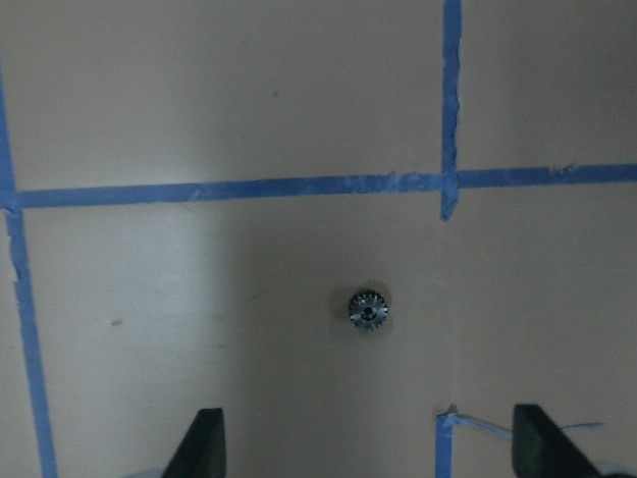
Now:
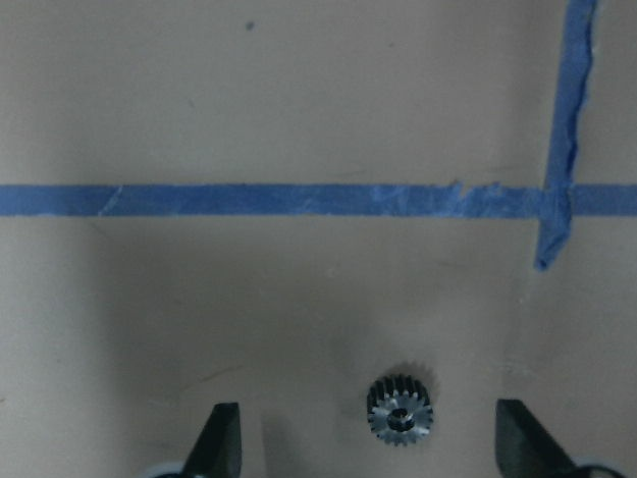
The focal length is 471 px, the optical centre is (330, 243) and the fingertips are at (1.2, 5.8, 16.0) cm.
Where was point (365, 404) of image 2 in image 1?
[347, 310]
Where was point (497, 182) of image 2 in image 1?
[415, 171]
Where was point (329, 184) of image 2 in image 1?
[320, 177]
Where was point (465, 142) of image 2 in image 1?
[395, 149]
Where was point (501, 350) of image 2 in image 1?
[427, 271]
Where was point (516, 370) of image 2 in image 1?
[437, 283]
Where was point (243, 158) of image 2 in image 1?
[272, 164]
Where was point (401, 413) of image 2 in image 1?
[368, 310]
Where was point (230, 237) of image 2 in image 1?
[265, 211]
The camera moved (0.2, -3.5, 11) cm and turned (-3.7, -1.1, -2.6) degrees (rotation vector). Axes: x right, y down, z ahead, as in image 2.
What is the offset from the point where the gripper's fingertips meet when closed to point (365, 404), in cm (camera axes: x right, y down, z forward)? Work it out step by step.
Match in image 1: (347, 310)
Lens distortion: small
Corrected for the turn = (347, 310) rotated by (3.7, 1.1, 2.6) degrees = (354, 280)
Parallax in y = 280 - 404 = -124 px
Pixels from centre = 280 - 243 = 37 px
Depth = (focal length * move down - pixels from centre * move ahead) / parallax = (471 * (-3.5) - 37 * 11) / (-124) = (-1648.5 - 407) / (-124) = -2055.5 / (-124) = 16.6 cm
Right of the camera = (x - centre x) * depth / focal length = (365 - 330) * 16.6 / 471 = 1.2 cm
Down from the camera = (y - centre y) * depth / focal length = (404 - 243) * 16.6 / 471 = 5.7 cm
From the fingertips = (right, down, depth) - fingertips = (1.2, 5.7, 16.6) - (1.2, 5.8, 16.0) = (0.0, -0.1, 0.6) cm
Between the fingers? maybe
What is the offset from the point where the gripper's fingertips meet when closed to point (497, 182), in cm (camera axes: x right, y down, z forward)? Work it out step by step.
Match in image 1: (415, 171)
Lens distortion: small
Corrected for the turn = (415, 171) rotated by (3.7, 1.1, 2.6) degrees = (429, 143)
Parallax in x = 429 - 497 = -68 px
Pixels from centre = 429 - 330 = 99 px
Depth = (focal length * move right - pixels from centre * move ahead) / parallax = (471 * 0.2 - 99 * 11) / (-68) = (94.2 - 1089) / (-68) = -994.8 / (-68) = 14.6 cm
Right of the camera = (x - centre x) * depth / focal length = (497 - 330) * 14.6 / 471 = 5.2 cm
Down from the camera = (y - centre y) * depth / focal length = (182 - 243) * 14.6 / 471 = -1.9 cm
From the fingertips = (right, down, depth) - fingertips = (5.2, -1.9, 14.6) - (1.2, 5.8, 16.0) = (4.0, -7.7, -1.4) cm
Between the fingers? no
